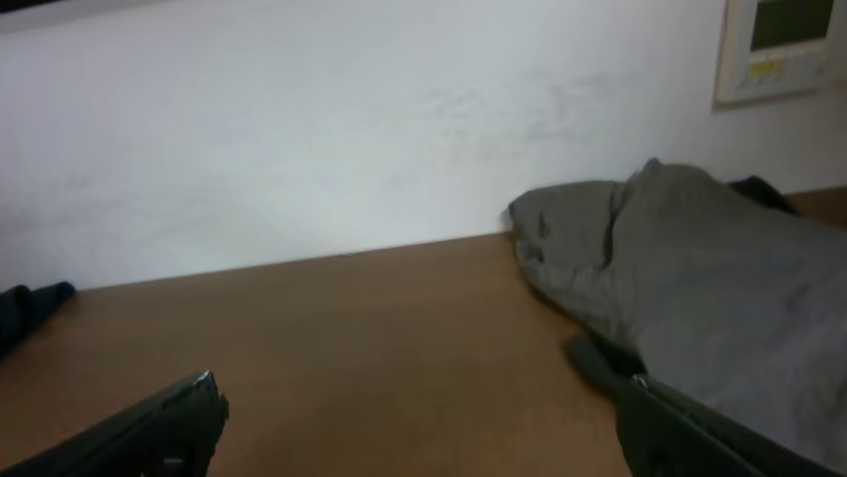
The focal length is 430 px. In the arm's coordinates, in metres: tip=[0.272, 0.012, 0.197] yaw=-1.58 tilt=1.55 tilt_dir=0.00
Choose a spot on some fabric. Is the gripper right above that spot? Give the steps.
Fabric: pixel (712, 293)
Going straight down, the gripper lands: below the picture
Error right in the picture: about 0.217 m
Error up in the picture: about 0.231 m
Picture right, in the arm's axes = (cos(yaw), sin(yaw)) = (cos(-1.58), sin(-1.58)) = (-0.009, -1.000)
Picture up, in the arm's axes = (-sin(yaw), cos(yaw)) = (1.000, -0.009)
Move = error right * picture right + error up * picture up = 0.217 * (-0.009, -1.000) + 0.231 * (1.000, -0.009) = (0.229, -0.219) m
New position = tip + move = (0.272, 0.012) + (0.229, -0.219) = (0.501, -0.207) m
Length of the move = sqrt(0.229^2 + (-0.219)^2) = 0.317 m
Lined up (within 0.02 m)? 0.317 >= 0.02, so no
